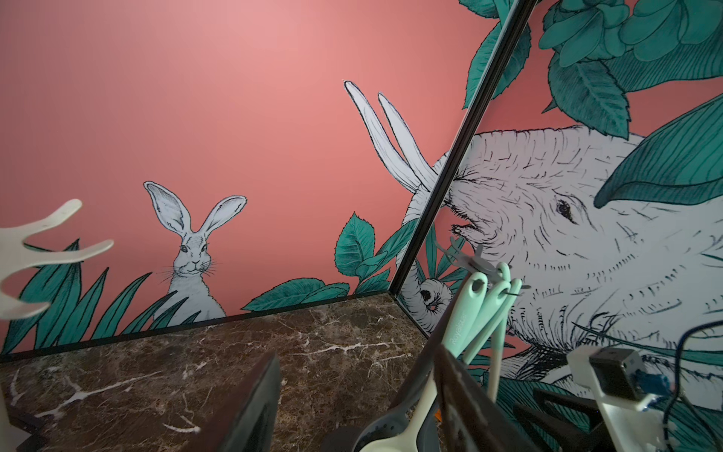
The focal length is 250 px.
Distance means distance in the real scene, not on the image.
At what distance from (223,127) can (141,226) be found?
216 millimetres

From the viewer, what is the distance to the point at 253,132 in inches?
19.02

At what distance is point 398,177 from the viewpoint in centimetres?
75.1

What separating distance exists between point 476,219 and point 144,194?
0.80 m

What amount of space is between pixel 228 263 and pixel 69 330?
10.61 inches

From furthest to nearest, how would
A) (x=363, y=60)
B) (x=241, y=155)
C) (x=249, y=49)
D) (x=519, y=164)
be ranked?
1. (x=519, y=164)
2. (x=363, y=60)
3. (x=241, y=155)
4. (x=249, y=49)

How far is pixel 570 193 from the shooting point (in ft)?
1.93

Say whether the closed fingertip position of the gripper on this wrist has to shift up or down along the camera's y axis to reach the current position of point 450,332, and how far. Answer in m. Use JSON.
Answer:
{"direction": "down", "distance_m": 0.056}

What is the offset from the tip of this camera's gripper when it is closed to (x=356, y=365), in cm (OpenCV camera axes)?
(0.4, 27.7, 51.1)

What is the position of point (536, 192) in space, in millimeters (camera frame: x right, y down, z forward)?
(460, -63, 643)

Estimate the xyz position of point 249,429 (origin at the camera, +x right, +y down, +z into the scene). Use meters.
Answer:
(-0.029, 0.054, 0.069)

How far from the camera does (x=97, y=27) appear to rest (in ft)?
1.05

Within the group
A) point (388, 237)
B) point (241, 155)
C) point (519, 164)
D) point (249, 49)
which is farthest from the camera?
point (388, 237)

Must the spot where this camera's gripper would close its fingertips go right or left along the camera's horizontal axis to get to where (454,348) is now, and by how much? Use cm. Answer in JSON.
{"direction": "right", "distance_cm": 10.0}

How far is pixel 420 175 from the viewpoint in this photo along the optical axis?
0.80m

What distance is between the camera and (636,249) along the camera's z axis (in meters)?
0.50

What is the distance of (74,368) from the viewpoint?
1.344 feet

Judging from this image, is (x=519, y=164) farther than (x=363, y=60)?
Yes

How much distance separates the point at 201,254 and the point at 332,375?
0.37 metres

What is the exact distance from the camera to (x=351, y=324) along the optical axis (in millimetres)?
715

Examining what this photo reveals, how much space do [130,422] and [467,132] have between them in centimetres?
95.7

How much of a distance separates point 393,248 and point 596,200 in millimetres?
535

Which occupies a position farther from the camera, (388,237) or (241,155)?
(388,237)

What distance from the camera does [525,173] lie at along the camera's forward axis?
2.185ft

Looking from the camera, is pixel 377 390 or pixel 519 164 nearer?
pixel 377 390

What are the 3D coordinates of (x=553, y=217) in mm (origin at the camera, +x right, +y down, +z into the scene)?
(481, -3, 612)

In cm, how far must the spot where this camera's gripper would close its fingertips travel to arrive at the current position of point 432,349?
23.8
